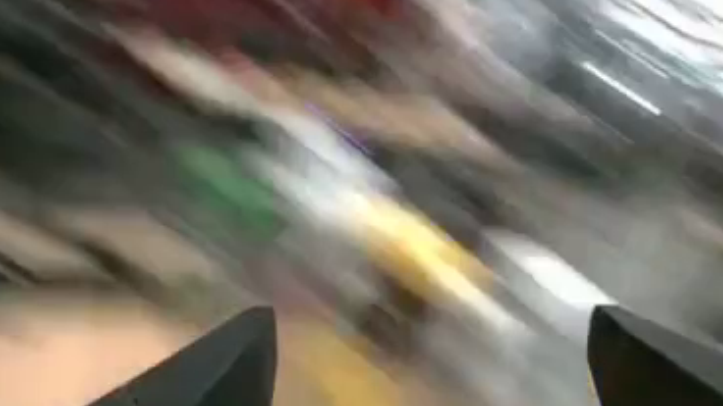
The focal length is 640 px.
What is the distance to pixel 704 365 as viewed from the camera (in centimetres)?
7.8

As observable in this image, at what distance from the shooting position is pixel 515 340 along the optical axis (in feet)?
1.177

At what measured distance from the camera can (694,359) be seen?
8.0cm

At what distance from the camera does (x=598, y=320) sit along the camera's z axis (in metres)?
0.103

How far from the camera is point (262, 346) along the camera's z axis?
9.3 cm

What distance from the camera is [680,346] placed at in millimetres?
85

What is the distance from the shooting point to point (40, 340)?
0.603 m

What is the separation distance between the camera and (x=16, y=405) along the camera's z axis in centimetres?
51.6
